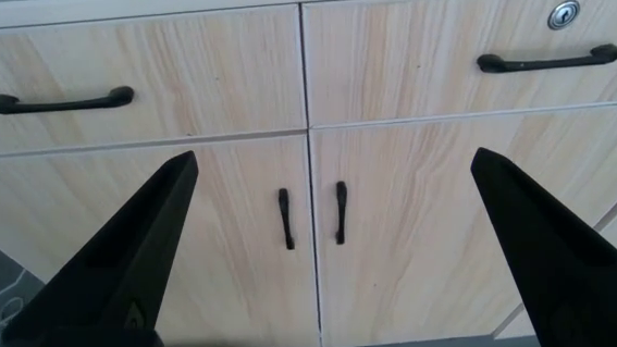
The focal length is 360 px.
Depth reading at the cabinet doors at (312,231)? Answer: 58.5 cm.
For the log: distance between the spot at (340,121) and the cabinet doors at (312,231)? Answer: 23.0 cm.
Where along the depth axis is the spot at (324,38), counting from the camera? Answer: 34.1 cm.
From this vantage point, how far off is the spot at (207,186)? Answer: 47.1 cm.
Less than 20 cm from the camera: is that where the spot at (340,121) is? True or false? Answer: False.
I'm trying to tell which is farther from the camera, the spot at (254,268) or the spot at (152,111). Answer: The spot at (254,268).
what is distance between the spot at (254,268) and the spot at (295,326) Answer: 36.8 cm.
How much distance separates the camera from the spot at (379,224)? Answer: 60.3 cm.
